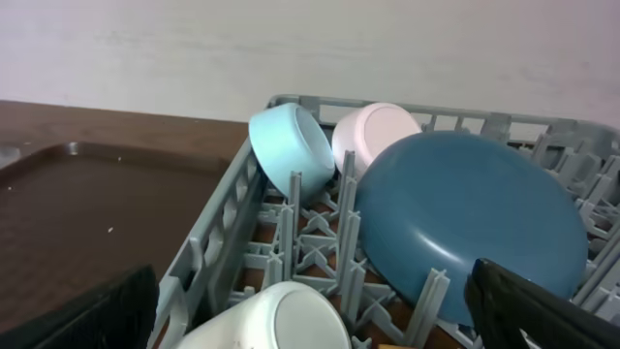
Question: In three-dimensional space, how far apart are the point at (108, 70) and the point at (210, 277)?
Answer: 551mm

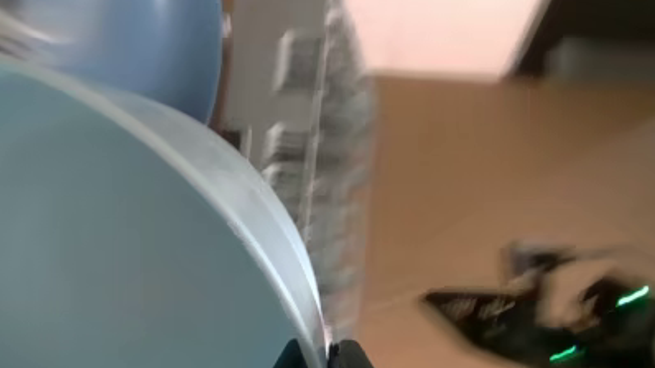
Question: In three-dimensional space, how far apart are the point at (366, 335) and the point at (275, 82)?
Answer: 720mm

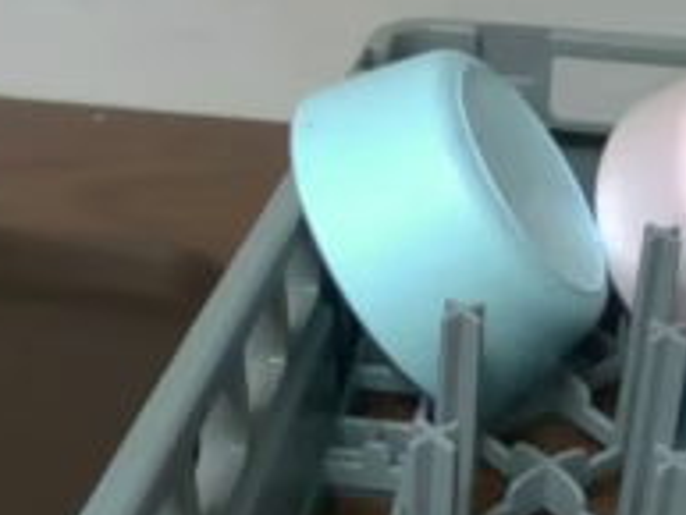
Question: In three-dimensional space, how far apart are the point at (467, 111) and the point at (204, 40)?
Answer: 311mm

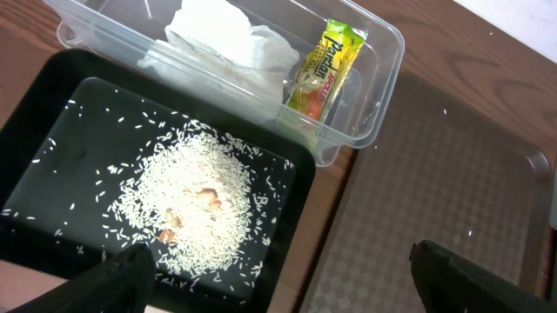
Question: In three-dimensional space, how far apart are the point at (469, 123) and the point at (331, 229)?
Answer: 264mm

